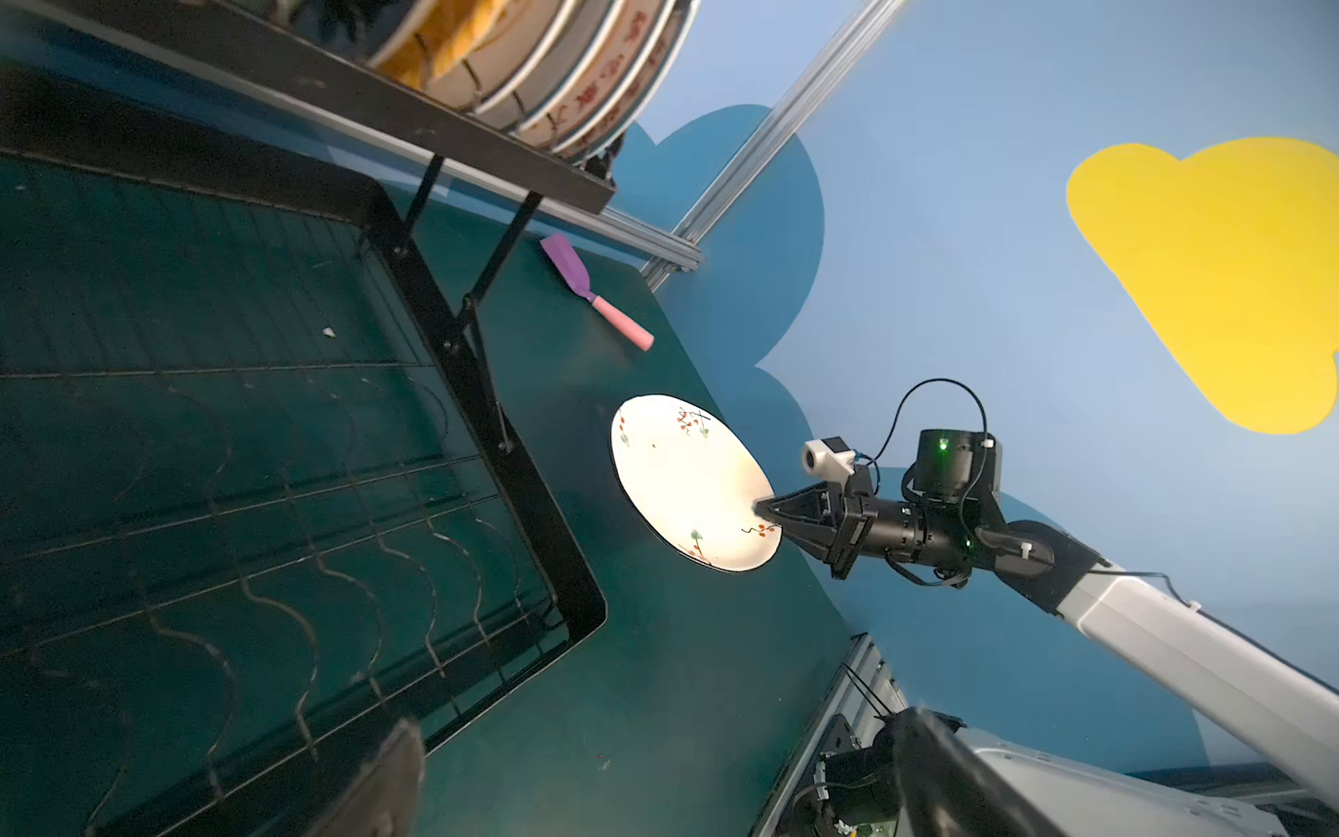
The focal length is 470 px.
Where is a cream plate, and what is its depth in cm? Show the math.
Position in the image: (690, 475)
Edges: (625, 401), (763, 562)
Size in pixels = √((763 - 625)² + (562 - 401)²) = 212 px
Physical size ≈ 18.9 cm
Depth = focal length × physical size / size in pixels = 470 × 18.9 / 212 = 41.9 cm
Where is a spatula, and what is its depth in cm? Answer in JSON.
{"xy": [555, 245], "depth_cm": 64.5}
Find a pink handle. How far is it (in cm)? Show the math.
Position in the image: (634, 333)
Edges: (592, 300), (650, 345)
Size in pixels = √((650 - 592)² + (345 - 300)²) = 73 px
Physical size ≈ 10.3 cm
Depth = focal length × physical size / size in pixels = 470 × 10.3 / 73 = 66.3 cm
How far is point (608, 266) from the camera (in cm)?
78.3
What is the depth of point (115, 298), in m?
0.29
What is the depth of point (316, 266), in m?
0.39
